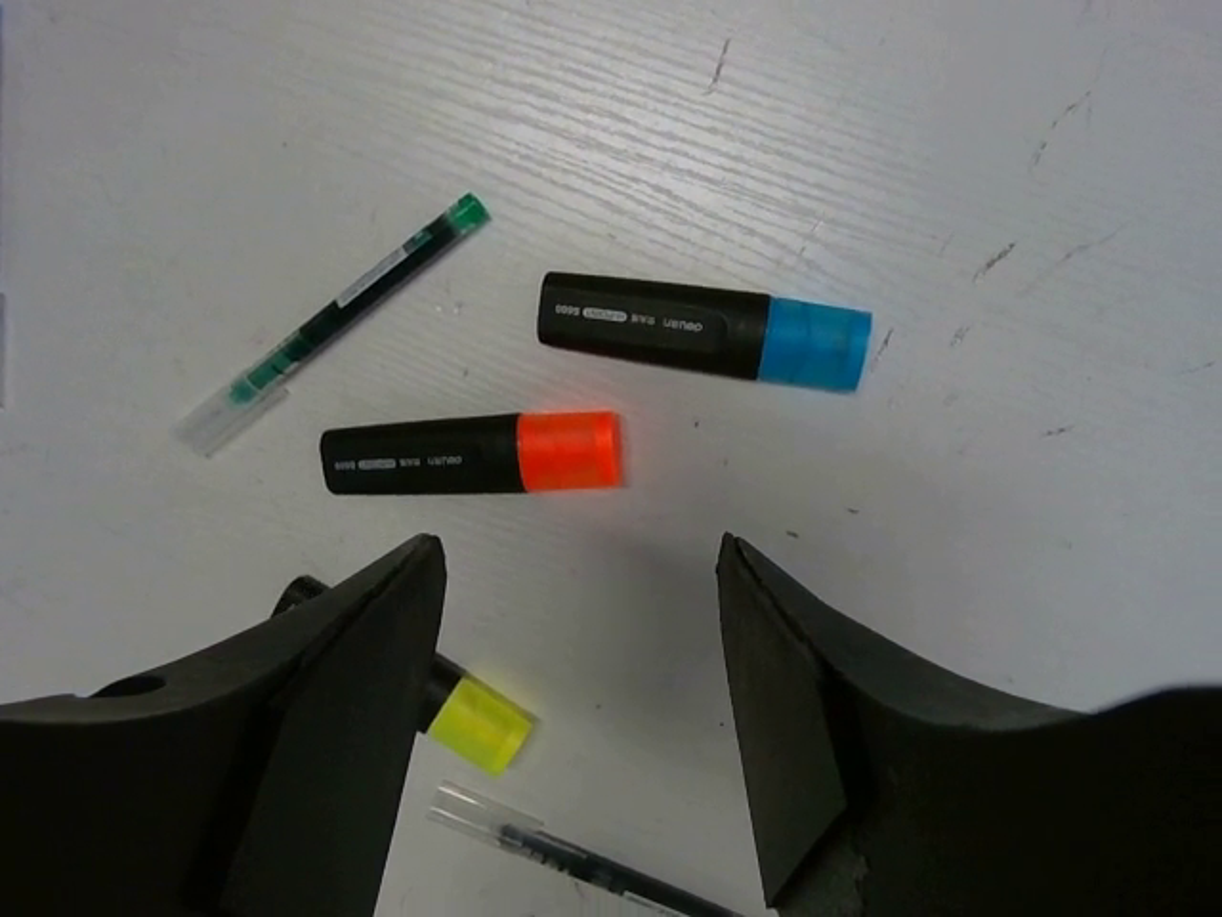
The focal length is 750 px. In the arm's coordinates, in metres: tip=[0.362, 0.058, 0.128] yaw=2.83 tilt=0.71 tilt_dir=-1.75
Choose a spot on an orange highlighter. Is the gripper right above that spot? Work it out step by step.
Orange highlighter: at (468, 455)
Where the gripper would land: (629, 457)
Offset right in the picture ≈ -0.053 m
Offset up in the picture ≈ 0.002 m
Picture right, in the arm's axes = (cos(yaw), sin(yaw)) = (cos(2.83), sin(2.83)) = (-0.952, 0.307)
Picture up, in the arm's axes = (-sin(yaw), cos(yaw)) = (-0.307, -0.952)
Move = offset right × picture right + offset up × picture up = -0.053 × (-0.952, 0.307) + 0.002 × (-0.307, -0.952) = (0.050, -0.018) m
Target = tip + move = (0.362, 0.058) + (0.050, -0.018) = (0.412, 0.040) m
Length of the move = √(0.050² + (-0.018)²) = 0.053 m
Lined up (within 0.02 m)? 0.053 ≥ 0.02, so no
